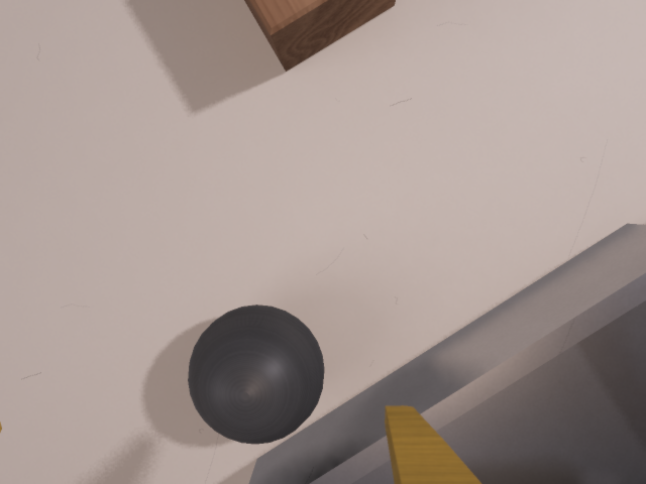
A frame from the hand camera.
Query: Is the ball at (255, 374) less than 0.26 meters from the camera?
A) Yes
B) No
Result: A
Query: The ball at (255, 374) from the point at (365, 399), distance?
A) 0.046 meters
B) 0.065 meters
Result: A
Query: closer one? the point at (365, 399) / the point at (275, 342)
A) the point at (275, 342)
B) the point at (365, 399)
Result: A
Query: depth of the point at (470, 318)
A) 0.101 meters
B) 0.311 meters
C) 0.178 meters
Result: C
